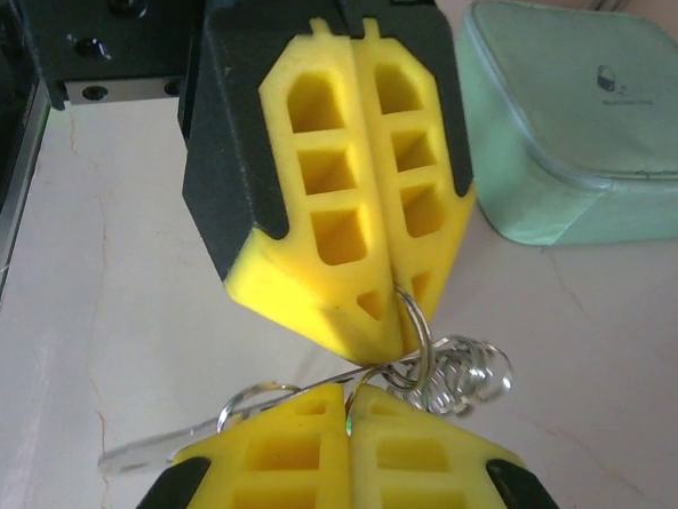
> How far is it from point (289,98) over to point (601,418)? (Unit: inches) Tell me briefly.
It's about 13.5 inches.
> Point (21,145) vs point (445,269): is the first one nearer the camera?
No
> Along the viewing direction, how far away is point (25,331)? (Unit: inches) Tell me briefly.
Approximately 10.6 inches.
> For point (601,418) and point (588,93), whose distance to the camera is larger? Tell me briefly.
Farther: point (588,93)
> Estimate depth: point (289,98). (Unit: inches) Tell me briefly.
Its depth is about 3.1 inches.
